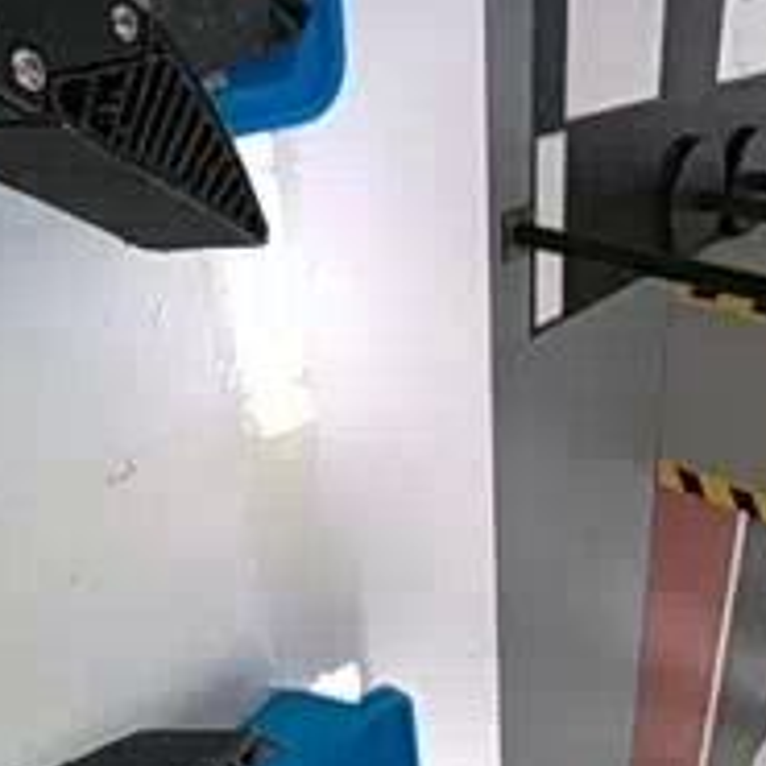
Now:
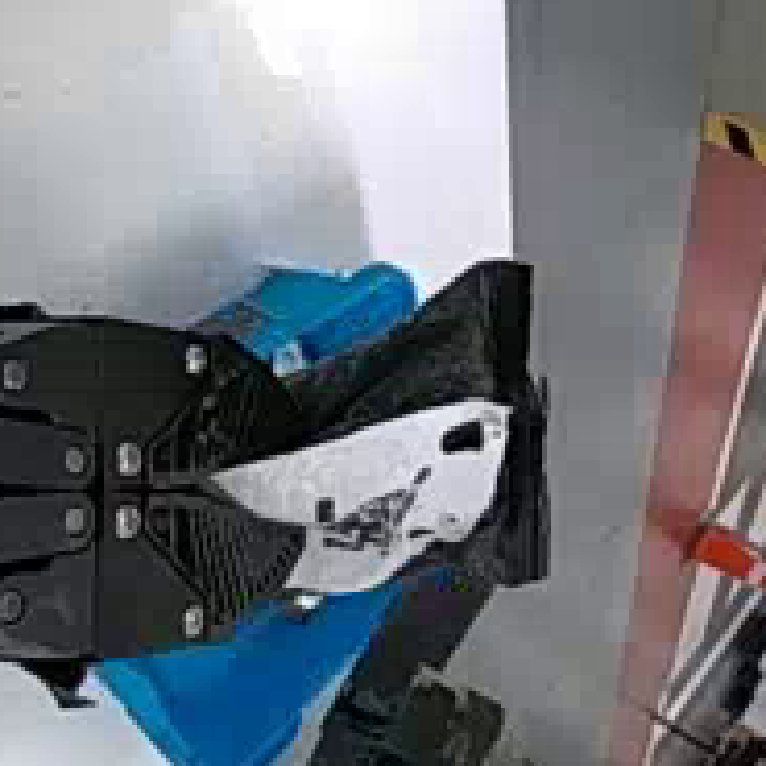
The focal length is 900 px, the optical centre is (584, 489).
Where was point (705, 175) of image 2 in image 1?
[662, 513]
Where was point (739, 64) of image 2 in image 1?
[686, 419]
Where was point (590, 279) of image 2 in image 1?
[558, 615]
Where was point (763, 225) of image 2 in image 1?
[719, 553]
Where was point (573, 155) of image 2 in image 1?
[540, 504]
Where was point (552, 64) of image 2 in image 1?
[520, 429]
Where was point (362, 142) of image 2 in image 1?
[370, 568]
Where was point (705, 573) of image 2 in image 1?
out of view
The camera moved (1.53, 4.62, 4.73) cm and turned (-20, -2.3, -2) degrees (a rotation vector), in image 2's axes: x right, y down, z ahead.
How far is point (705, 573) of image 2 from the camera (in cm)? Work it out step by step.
In image 1: out of view, so can't triangulate
Estimated depth ~ 628.0 cm
